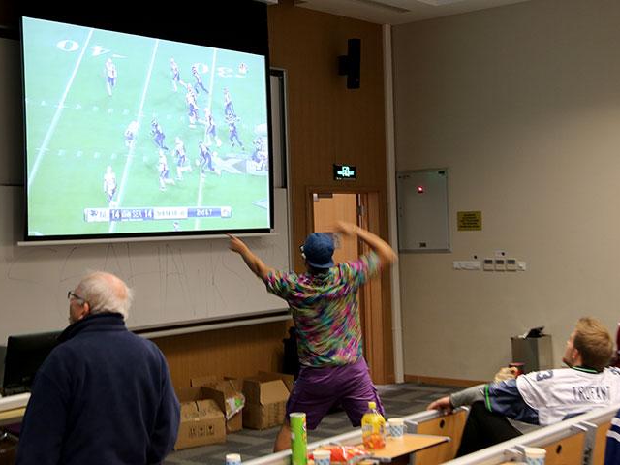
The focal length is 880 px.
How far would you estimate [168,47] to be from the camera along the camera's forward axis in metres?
6.59

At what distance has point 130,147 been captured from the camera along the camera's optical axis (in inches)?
248

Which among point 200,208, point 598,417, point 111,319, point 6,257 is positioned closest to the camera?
point 111,319

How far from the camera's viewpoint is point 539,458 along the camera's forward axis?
2.77 metres

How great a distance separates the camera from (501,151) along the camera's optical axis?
819 centimetres

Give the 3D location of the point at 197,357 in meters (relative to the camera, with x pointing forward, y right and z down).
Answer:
(7.02, -0.89, 0.99)

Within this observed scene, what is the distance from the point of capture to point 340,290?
14.4 ft

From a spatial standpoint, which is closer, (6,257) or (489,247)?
(6,257)

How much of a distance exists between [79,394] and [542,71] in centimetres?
619

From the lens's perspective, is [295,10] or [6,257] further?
[295,10]

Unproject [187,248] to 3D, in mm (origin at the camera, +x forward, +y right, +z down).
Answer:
(6757, -930, 122)

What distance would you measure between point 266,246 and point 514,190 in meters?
2.44

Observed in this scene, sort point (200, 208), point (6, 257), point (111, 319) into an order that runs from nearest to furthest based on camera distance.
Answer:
1. point (111, 319)
2. point (6, 257)
3. point (200, 208)

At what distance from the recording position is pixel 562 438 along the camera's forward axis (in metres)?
3.23

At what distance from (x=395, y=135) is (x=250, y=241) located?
7.85 ft

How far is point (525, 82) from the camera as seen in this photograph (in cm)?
801

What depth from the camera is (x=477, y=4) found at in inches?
319

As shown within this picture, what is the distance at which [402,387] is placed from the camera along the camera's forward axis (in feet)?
28.1

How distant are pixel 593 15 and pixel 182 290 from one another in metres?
4.27

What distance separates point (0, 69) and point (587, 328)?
4026 mm

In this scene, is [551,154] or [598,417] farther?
[551,154]

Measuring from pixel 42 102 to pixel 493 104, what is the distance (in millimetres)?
4258

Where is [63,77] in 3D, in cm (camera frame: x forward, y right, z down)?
(589, -162, -102)
